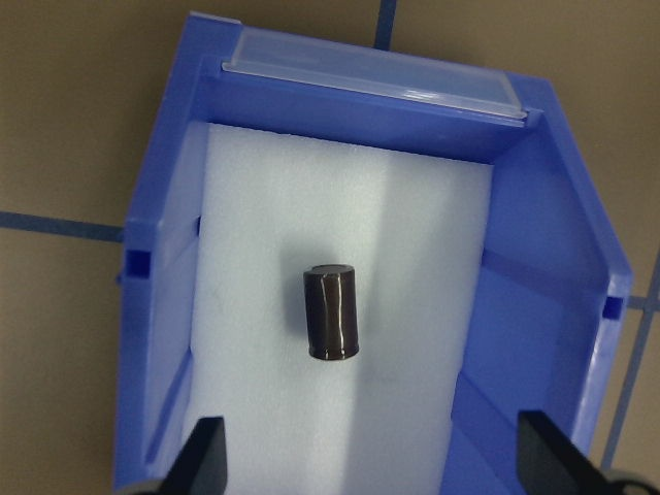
Operator: Not the pixel distance, the real one: how far is the blue bin at 535,258 from the capacitor at 330,310?
Robot: 11.7 centimetres
Operator: Give me the range from the camera to the blue bin at 535,258.
Robot: 25.9 centimetres
Operator: Of pixel 118,443 and pixel 388,274, which has the smaller depth?
Robot: pixel 118,443
Operator: Estimate the true distance between pixel 536,121 and pixel 356,253.
Robot: 12.9 centimetres
Operator: Find the distance between the capacitor at 330,310 and the camera.
Robot: 27.4 centimetres
